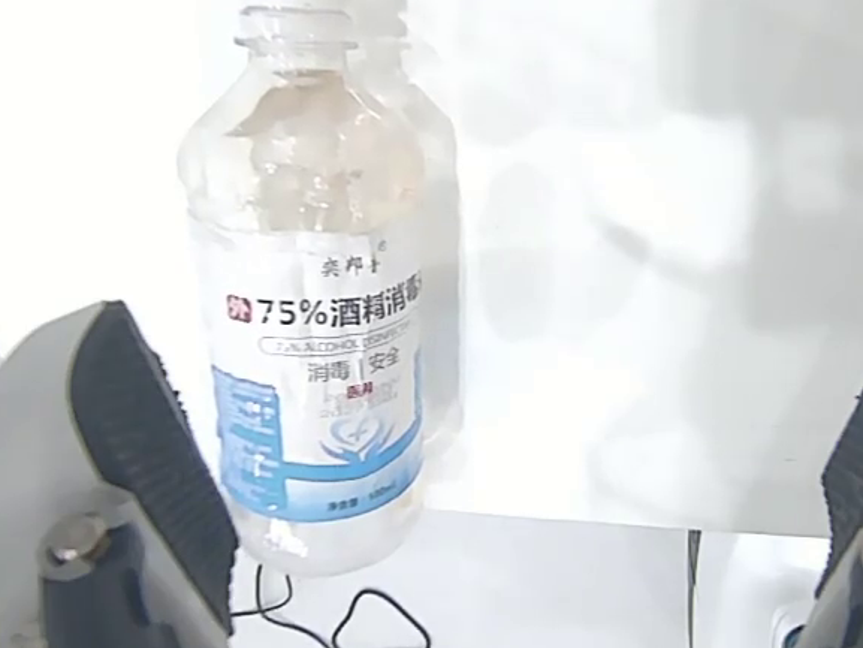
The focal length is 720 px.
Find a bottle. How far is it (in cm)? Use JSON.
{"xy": [298, 171], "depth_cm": 18.0}
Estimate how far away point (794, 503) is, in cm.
25.4
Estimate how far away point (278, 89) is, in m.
0.184
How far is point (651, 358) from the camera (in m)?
0.240
